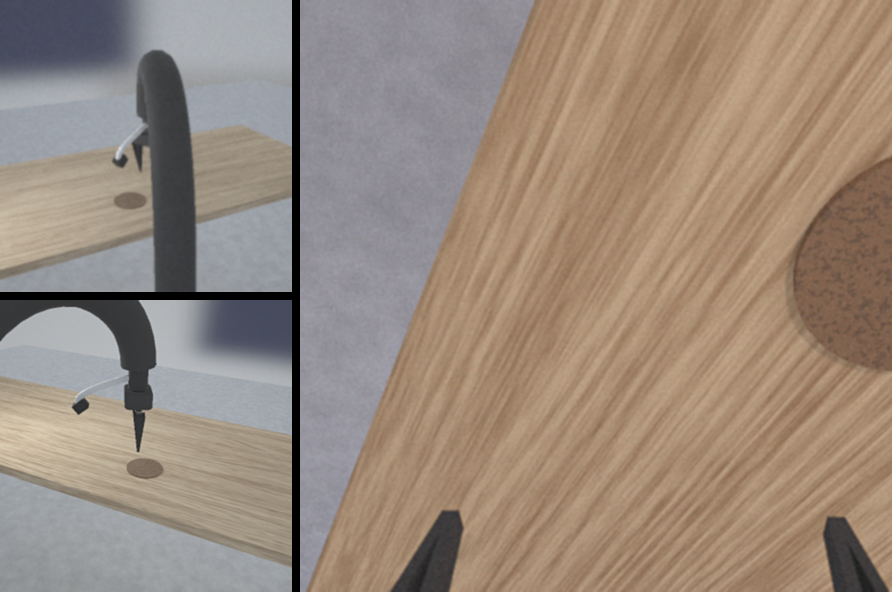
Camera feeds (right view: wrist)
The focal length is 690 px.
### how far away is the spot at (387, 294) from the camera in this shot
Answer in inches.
53 inches

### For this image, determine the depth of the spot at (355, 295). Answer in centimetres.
136 centimetres

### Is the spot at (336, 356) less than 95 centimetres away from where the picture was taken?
no

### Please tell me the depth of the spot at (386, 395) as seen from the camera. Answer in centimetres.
31 centimetres

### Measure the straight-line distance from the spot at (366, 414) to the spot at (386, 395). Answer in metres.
1.35 metres

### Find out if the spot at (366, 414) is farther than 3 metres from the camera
no

